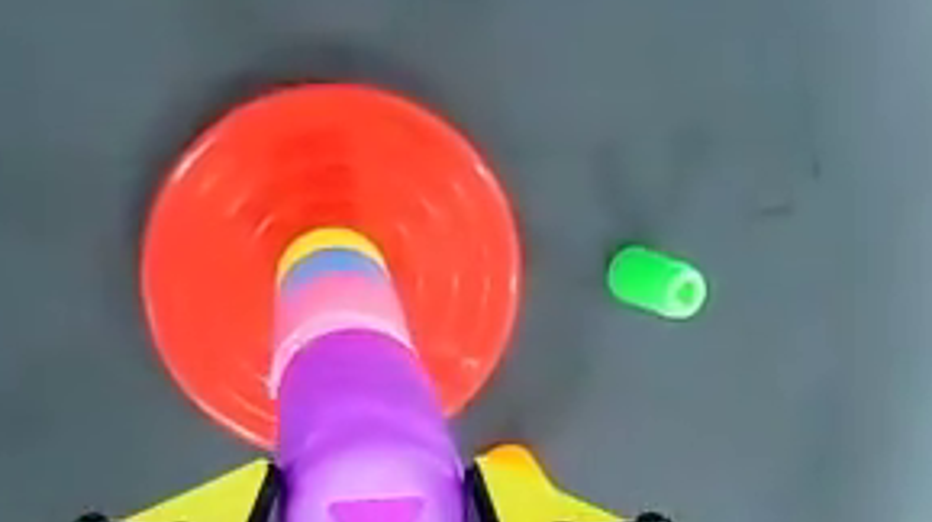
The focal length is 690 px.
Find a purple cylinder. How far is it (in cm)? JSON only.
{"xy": [366, 455], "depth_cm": 10.4}
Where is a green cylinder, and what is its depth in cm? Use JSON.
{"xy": [662, 285], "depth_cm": 28.7}
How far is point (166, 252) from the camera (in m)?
0.283
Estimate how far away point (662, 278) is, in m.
0.288
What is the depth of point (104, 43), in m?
0.288
